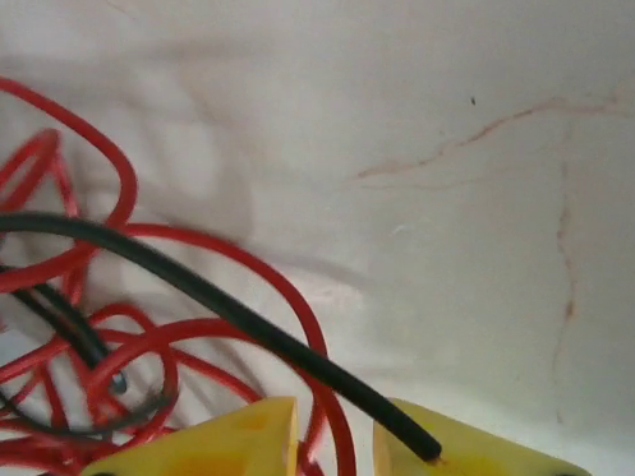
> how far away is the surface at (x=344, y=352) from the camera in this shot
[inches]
4.3 in.
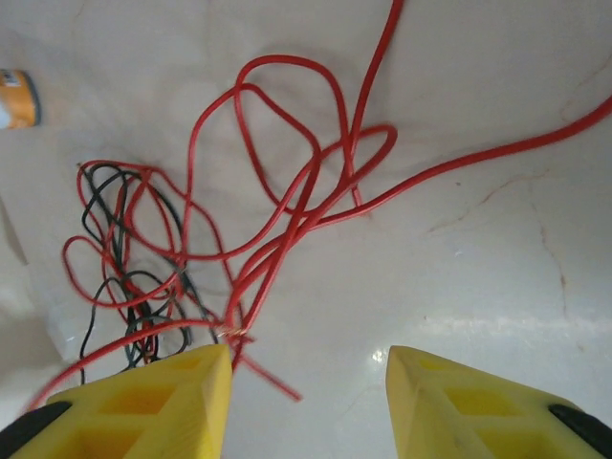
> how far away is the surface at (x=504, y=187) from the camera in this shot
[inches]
4.7 in.
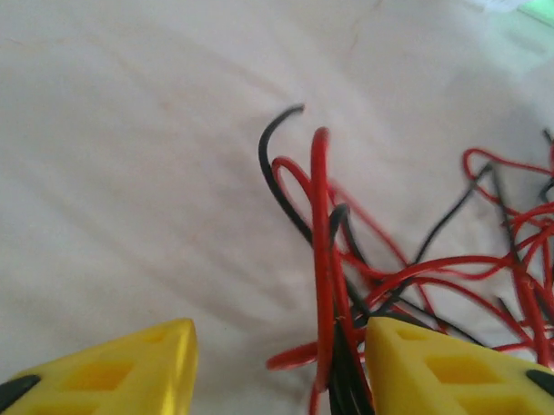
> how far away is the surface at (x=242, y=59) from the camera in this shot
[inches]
6.7 in.
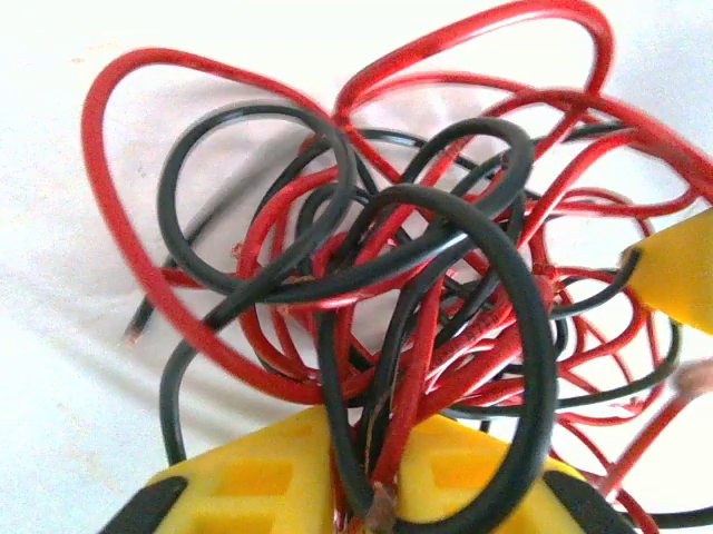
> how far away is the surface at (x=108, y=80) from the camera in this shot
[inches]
4.0 in.
